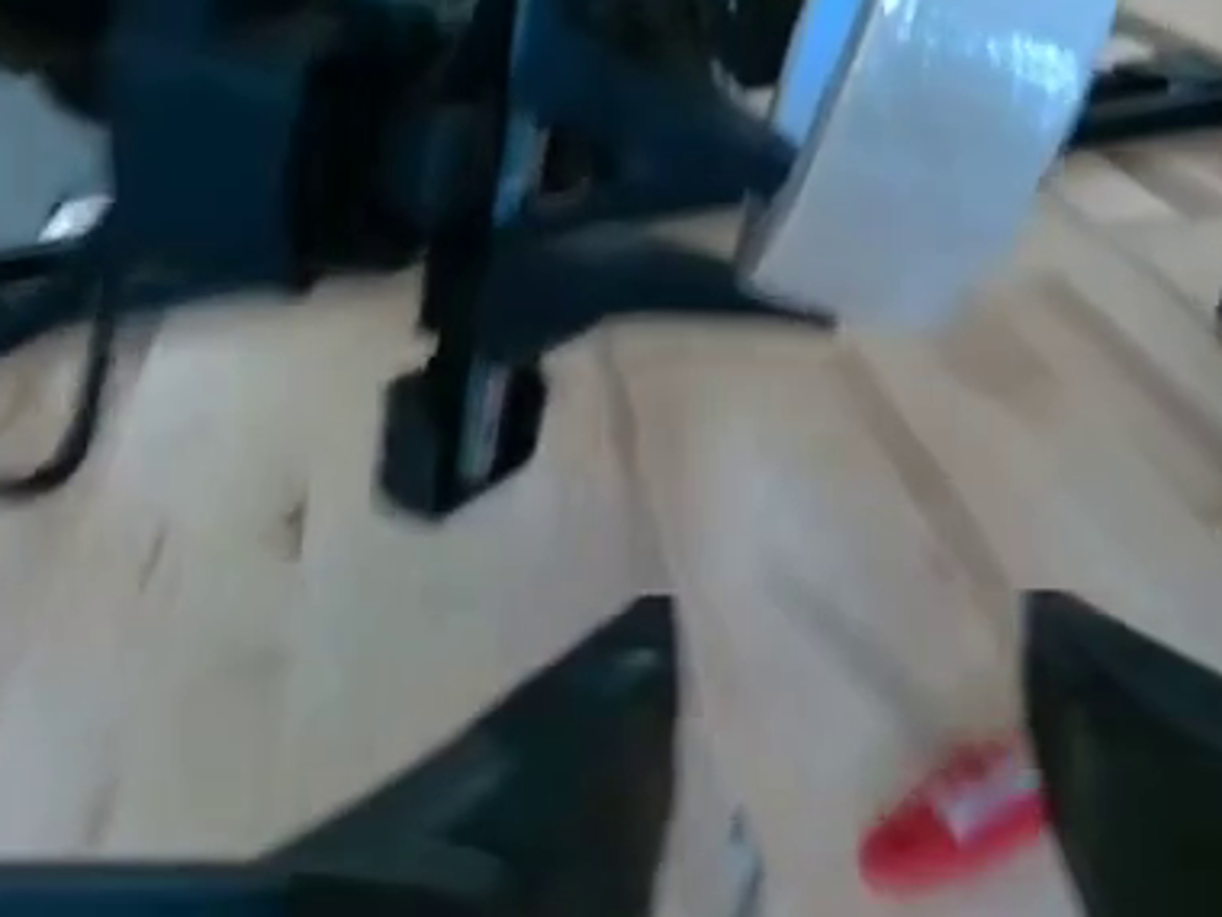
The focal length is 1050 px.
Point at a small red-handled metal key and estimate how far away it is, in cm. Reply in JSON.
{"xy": [959, 812], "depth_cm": 26.0}
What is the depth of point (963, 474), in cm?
39.1
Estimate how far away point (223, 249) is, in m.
0.19
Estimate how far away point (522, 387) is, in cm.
29.0
